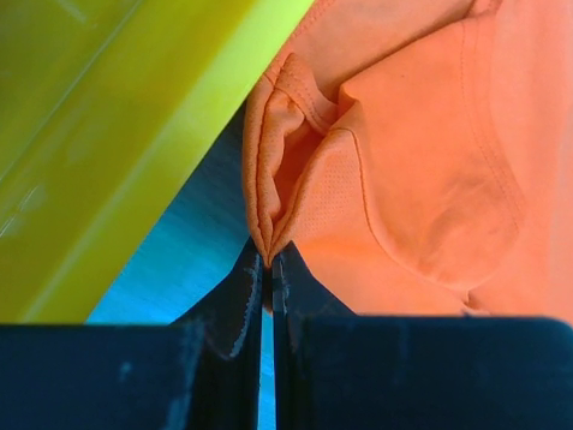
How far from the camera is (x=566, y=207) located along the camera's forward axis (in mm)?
342

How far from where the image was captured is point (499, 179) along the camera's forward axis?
27.1cm

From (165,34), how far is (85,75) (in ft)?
0.12

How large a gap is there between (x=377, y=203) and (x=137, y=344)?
190 mm

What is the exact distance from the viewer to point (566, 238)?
35.7 centimetres

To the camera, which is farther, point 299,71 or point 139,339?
point 299,71

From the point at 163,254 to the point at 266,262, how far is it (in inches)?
2.26

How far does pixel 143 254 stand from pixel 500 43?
21.0cm

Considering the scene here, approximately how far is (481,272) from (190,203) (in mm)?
186

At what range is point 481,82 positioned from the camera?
0.799 feet

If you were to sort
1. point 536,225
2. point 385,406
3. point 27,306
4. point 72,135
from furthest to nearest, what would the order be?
1. point 536,225
2. point 72,135
3. point 27,306
4. point 385,406

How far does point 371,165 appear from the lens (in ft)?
0.68

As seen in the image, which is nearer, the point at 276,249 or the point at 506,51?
the point at 276,249

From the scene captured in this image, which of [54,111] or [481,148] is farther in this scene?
[481,148]

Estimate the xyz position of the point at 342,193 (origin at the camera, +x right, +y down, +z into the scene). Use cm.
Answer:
(2.3, -0.9, 19.0)

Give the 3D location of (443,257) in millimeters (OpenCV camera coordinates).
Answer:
(84, 22, 253)

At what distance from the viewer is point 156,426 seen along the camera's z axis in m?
0.03

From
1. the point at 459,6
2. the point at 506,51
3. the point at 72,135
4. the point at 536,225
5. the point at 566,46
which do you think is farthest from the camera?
the point at 536,225

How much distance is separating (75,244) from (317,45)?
0.14 m

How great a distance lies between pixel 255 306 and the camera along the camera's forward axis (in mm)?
92

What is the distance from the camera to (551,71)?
28.3 cm

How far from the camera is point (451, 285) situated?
264 millimetres

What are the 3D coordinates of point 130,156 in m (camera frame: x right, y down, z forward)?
(-0.031, -0.011, 0.091)
